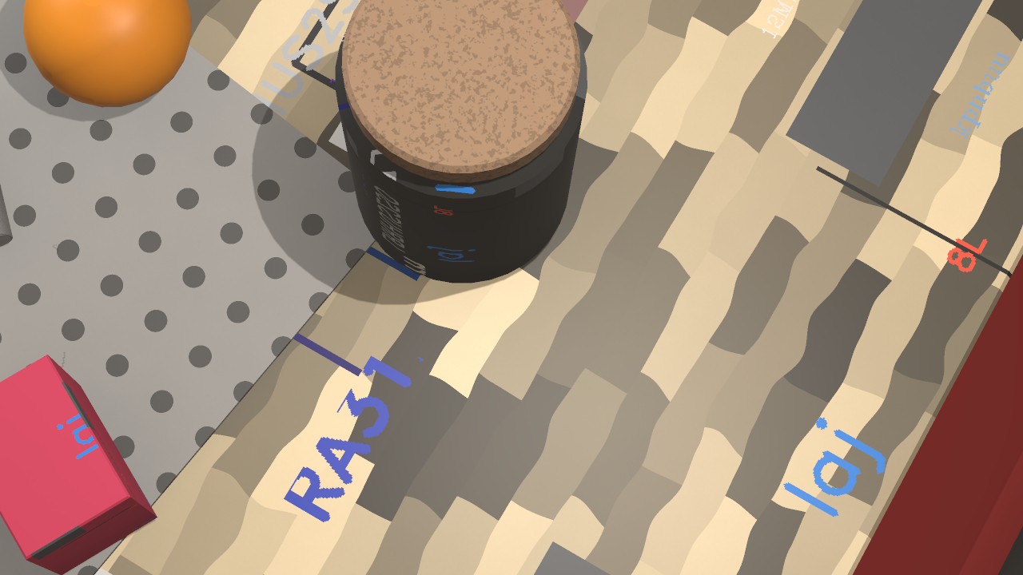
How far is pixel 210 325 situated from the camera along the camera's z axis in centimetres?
78.1

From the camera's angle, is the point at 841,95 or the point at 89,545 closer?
the point at 89,545

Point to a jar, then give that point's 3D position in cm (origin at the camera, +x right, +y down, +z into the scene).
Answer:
(461, 128), at (-1.7, -5.4, 64.6)

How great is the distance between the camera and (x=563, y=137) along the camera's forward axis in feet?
2.183

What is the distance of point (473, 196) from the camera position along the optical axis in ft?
2.170

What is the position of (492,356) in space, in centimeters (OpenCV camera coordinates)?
(-0.8, 2.8, 78.3)

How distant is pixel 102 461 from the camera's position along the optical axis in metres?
0.702

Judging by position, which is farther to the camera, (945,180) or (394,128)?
(945,180)

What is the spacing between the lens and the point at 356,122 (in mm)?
663

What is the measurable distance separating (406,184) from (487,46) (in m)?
0.055

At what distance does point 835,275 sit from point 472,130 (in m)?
0.214

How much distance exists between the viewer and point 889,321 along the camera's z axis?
0.790m

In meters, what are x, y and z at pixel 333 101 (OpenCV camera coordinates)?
(-0.075, -0.079, 0.807)

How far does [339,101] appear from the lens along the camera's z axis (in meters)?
0.668

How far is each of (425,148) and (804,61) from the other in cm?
23.6

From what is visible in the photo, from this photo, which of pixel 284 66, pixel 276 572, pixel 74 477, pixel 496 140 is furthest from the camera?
pixel 284 66

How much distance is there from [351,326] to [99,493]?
0.440ft

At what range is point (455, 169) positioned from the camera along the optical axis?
0.644 meters
